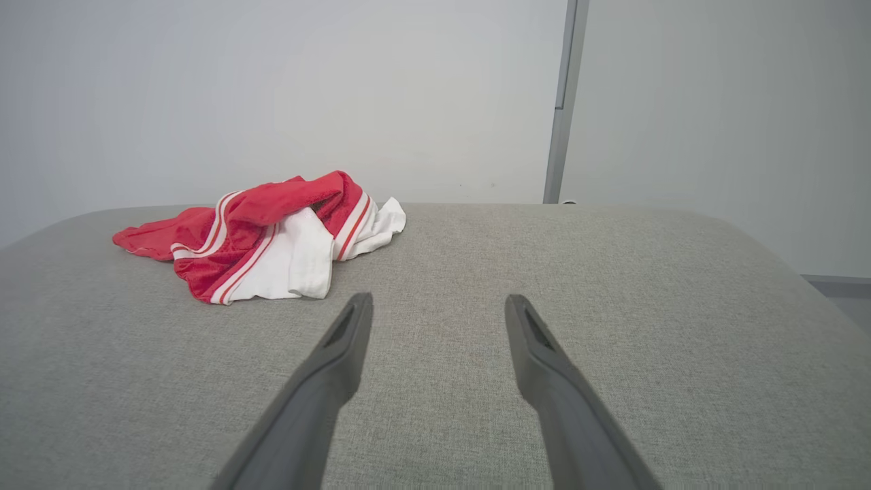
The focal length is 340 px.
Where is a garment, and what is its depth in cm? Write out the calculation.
Pixel: (255, 247)
Edge pixels: (174, 267), (405, 215)
Span in the image = √((405 - 174)² + (267 - 215)²) = 237 px
Physical span ≈ 23.4 cm
Depth = focal length × physical span / span in the image = 340 × 23.4 / 237 = 33.6 cm
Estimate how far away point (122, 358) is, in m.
0.255
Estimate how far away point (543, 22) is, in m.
0.532
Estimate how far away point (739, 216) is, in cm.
65.9
